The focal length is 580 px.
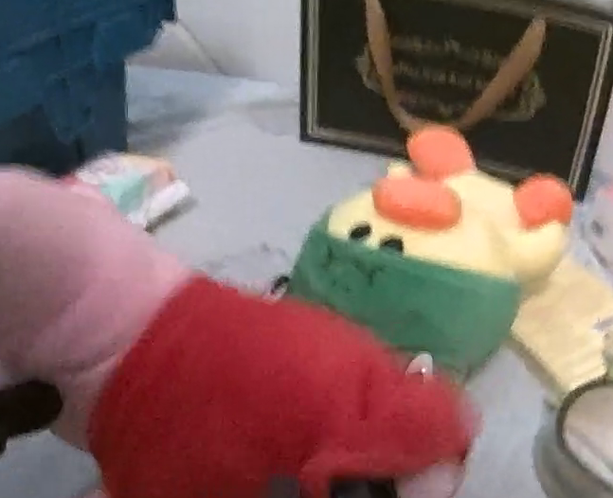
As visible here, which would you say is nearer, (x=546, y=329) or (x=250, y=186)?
(x=546, y=329)

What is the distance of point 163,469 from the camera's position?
0.142m

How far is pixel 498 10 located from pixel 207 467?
430mm

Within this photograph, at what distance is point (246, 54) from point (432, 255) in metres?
0.560

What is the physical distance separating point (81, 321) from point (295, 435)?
67 millimetres

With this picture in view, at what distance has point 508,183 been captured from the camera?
0.515m

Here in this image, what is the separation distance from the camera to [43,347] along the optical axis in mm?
149

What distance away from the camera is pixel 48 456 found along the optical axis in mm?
277

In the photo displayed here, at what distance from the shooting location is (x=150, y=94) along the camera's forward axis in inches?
27.92

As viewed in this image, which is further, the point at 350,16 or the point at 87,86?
the point at 350,16

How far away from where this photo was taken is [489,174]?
51.7 cm

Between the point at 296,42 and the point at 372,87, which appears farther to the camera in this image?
the point at 296,42

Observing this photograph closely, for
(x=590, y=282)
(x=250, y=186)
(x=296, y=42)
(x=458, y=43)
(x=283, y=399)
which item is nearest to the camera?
(x=283, y=399)

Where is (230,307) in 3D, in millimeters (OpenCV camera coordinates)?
(-20, 15, 153)

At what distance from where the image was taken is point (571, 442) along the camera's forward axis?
0.913ft

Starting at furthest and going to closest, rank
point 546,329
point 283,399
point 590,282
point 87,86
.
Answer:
point 87,86, point 590,282, point 546,329, point 283,399

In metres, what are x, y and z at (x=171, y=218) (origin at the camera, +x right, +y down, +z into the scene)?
(-0.109, -0.027, 0.466)

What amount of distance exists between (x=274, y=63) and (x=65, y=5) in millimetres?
394

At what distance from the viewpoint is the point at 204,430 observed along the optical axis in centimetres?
13.8

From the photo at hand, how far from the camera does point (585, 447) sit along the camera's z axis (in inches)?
10.88

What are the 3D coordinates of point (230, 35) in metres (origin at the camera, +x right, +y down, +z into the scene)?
(-0.101, -0.291, 0.748)

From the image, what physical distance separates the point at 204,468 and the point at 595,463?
0.233m
